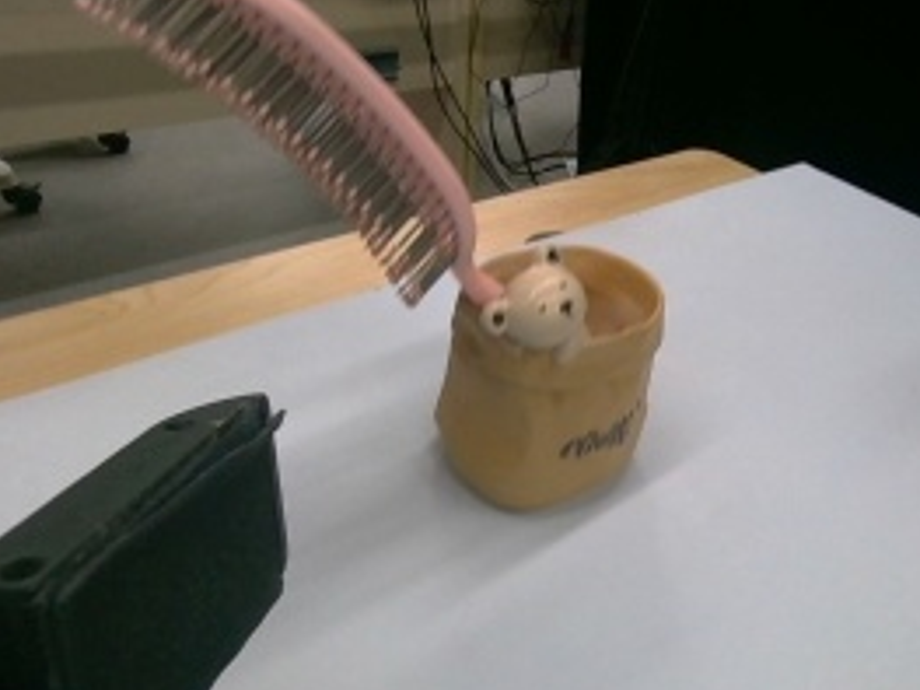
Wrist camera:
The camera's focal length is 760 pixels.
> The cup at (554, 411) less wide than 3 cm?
no
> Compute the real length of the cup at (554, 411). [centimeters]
10.7 cm
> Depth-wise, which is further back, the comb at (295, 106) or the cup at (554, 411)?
the cup
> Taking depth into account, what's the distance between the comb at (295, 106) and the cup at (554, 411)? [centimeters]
12.6 cm
